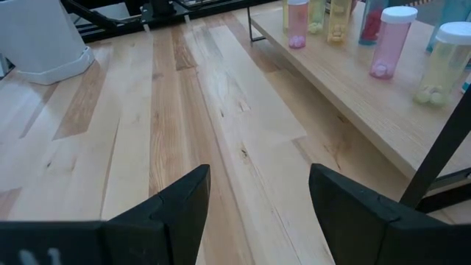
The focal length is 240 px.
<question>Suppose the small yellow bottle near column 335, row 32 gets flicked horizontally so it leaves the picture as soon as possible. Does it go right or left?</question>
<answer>right</answer>
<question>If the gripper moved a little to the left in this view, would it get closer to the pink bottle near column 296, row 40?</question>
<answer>no</answer>
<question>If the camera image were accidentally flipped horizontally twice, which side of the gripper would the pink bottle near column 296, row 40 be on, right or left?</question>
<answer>right</answer>
